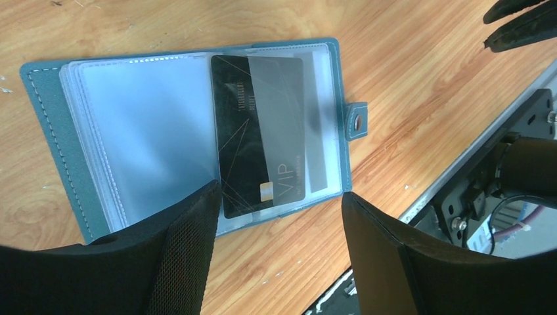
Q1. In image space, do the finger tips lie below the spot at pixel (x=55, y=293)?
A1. No

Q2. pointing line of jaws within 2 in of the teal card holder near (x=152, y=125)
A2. No

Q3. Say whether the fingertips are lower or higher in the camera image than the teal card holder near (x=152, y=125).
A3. Lower

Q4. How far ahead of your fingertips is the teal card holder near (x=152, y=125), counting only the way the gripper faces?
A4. 13 mm

